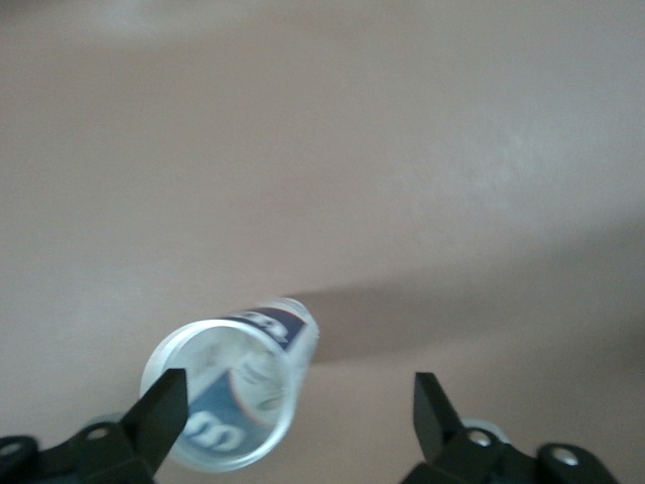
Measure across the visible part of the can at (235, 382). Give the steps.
Physical span ~ 7.3 cm
Edge pixels: (217, 318), (258, 459)
Span in the image = sqrt((258 - 217)**2 + (459 - 318)**2) = 147 px
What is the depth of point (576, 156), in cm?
39.0
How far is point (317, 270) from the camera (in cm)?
40.0
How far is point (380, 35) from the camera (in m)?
0.413
